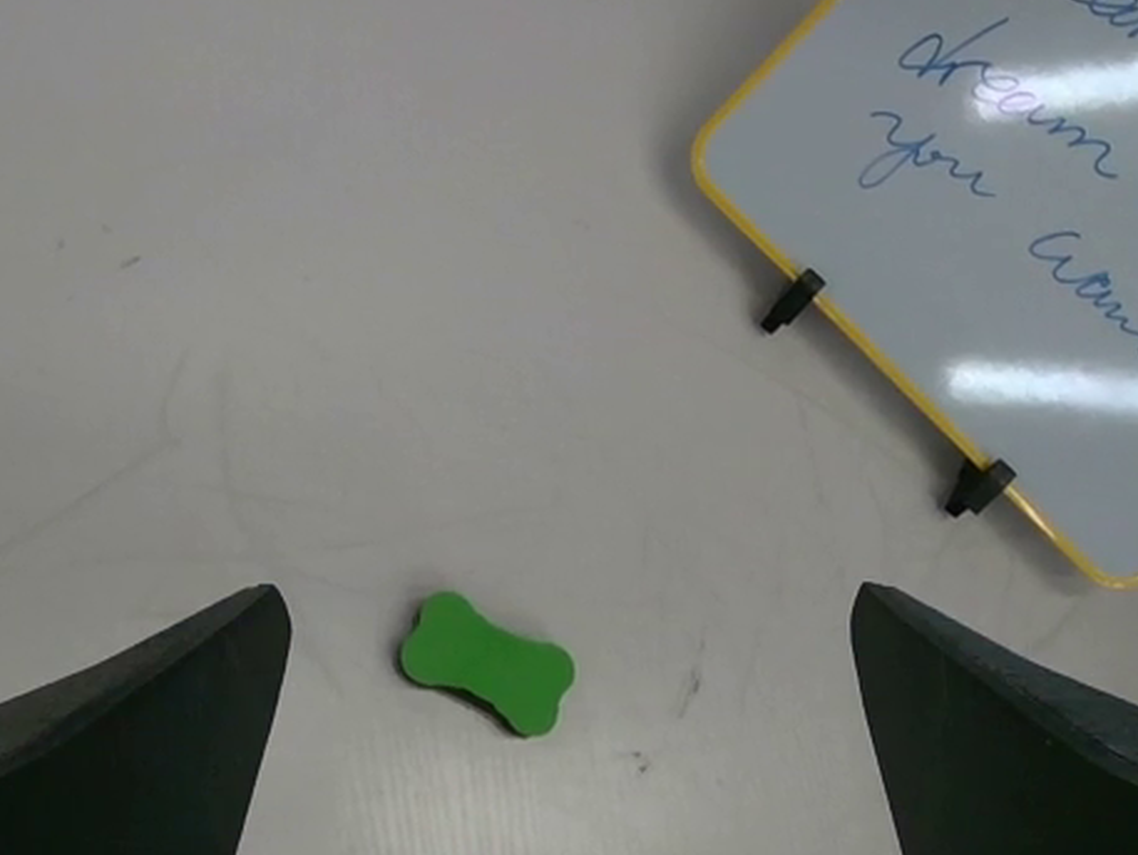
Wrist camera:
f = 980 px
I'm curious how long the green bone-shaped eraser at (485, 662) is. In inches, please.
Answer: Approximately 2.8 inches.
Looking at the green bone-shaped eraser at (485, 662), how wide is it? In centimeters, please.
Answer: Looks like 3.3 centimeters.
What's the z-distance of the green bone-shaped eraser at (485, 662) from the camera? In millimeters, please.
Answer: Depth: 410 millimeters.
